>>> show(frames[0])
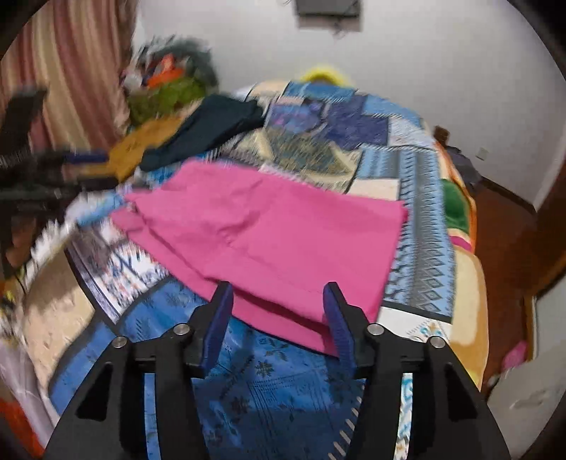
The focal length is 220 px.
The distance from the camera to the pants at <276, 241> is 9 inches.
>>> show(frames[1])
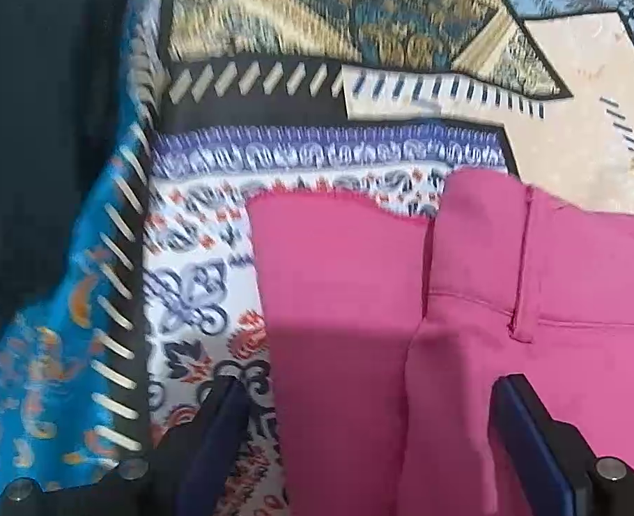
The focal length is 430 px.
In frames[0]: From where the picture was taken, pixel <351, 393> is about 5 inches away.
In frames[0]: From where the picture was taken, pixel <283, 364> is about 5 inches away.
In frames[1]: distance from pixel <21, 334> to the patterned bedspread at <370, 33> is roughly 9 inches
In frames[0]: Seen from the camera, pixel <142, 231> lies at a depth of 8 inches.
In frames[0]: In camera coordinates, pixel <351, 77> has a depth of 43 inches.
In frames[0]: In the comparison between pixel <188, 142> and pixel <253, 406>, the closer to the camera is pixel <253, 406>.
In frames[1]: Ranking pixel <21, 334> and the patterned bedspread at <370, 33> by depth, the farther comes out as the patterned bedspread at <370, 33>.
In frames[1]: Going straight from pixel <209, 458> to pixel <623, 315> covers 5 inches.
